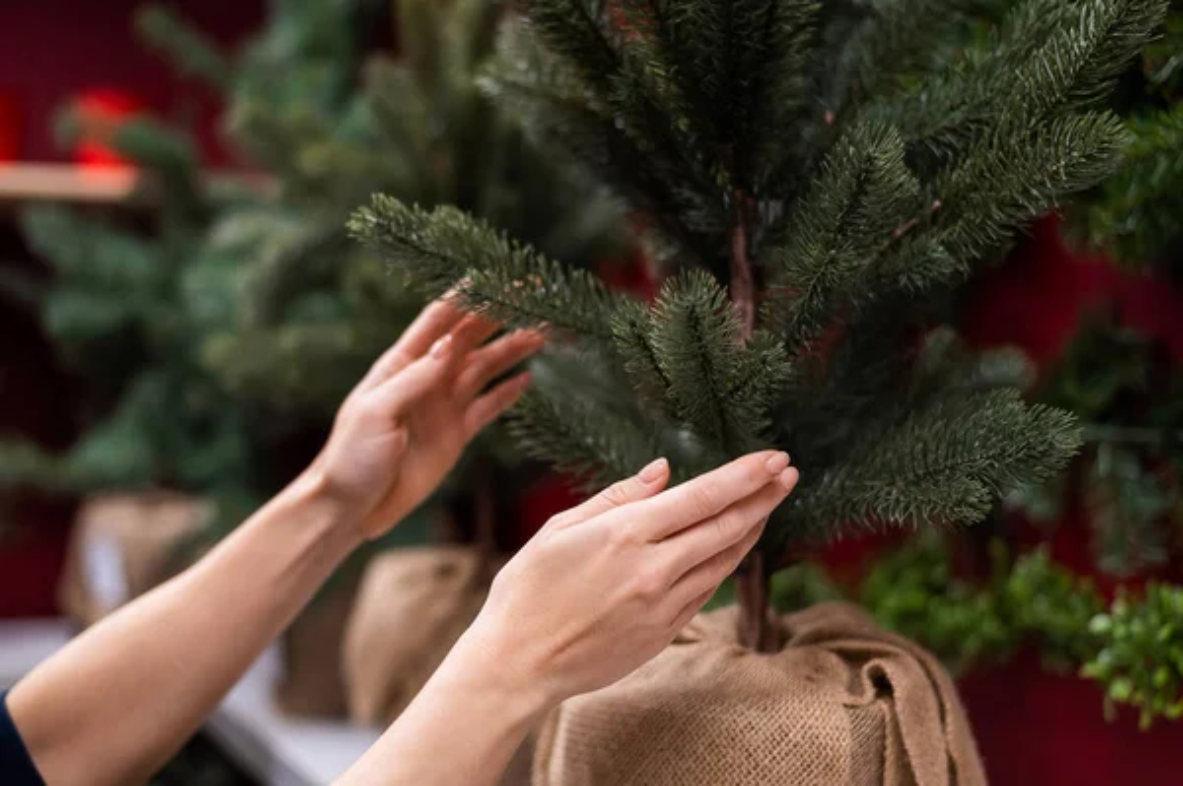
Measured in 3D, the distance from the brown tree stem at x=754, y=562 to the burlap sack at x=407, y=625 is 45 centimetres.
Looking through the camera, the burlap sack at x=407, y=625 is about 130 centimetres away.
